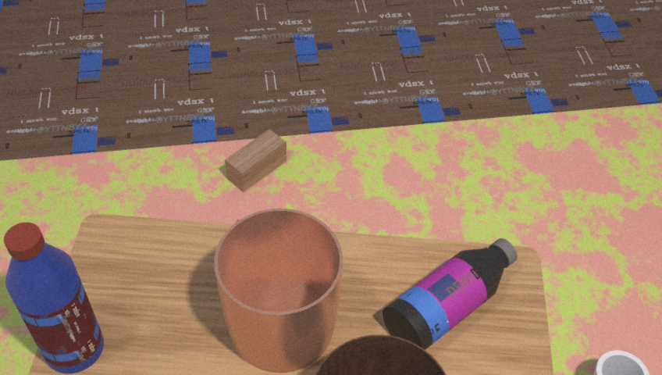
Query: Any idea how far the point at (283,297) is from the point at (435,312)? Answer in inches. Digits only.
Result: 6.5
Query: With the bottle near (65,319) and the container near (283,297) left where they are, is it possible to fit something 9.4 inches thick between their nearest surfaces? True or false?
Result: False
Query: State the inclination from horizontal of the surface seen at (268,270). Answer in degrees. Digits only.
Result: 85
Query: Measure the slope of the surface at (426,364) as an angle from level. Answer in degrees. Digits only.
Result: 89
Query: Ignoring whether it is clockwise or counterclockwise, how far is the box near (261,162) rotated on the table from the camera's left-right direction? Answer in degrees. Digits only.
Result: 46
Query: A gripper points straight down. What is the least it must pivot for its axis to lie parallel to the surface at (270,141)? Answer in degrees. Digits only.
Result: 90
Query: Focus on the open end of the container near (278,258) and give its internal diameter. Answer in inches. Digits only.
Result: 4.5
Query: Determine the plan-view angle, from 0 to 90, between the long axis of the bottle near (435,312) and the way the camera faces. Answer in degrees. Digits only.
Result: 48
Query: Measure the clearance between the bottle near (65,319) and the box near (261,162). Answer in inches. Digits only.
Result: 9.0
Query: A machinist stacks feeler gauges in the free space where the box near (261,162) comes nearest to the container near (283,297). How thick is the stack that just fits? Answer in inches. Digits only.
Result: 5.1
